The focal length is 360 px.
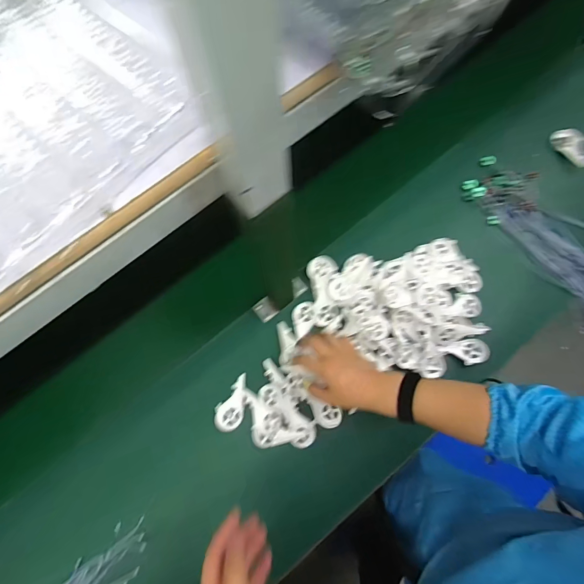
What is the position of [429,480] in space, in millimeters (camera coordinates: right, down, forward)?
(237, 327, 622)

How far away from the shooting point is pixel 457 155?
0.793 meters

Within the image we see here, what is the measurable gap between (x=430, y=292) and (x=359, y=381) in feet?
0.784

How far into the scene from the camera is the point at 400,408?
1.557ft

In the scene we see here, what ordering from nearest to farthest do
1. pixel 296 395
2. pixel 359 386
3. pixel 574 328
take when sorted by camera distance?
pixel 359 386 < pixel 296 395 < pixel 574 328

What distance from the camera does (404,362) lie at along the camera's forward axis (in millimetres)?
646

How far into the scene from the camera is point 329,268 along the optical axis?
0.697 m

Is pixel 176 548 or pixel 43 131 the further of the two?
pixel 176 548

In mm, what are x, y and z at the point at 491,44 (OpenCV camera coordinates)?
(409, -506, 735)

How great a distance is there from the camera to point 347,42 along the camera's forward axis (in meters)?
0.262

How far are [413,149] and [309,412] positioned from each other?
0.611 metres

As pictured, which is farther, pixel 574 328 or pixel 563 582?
pixel 574 328

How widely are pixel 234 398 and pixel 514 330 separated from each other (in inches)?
25.57

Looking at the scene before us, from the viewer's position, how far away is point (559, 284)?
69.5 cm

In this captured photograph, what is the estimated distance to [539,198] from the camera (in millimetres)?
748

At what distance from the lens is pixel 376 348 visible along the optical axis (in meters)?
0.649

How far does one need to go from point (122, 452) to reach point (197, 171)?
69.3cm

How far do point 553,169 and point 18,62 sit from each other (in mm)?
913

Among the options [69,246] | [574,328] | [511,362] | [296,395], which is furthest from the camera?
[511,362]

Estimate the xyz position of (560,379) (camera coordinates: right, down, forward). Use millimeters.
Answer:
(583, 189, 781)

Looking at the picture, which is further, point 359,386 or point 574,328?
point 574,328

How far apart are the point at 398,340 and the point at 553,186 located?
1.612 ft

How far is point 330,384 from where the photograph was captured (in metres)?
0.511
